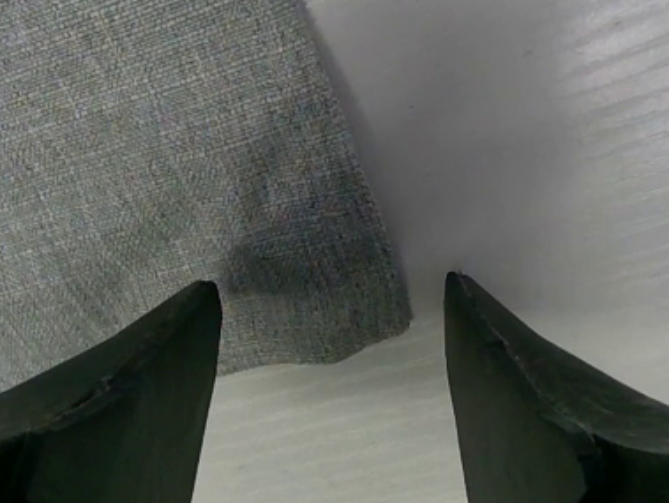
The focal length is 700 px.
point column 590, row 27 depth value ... 0.119 m
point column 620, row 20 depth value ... 0.118 m
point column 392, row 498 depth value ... 0.184 m
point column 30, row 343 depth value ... 0.177 m
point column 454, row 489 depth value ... 0.179 m
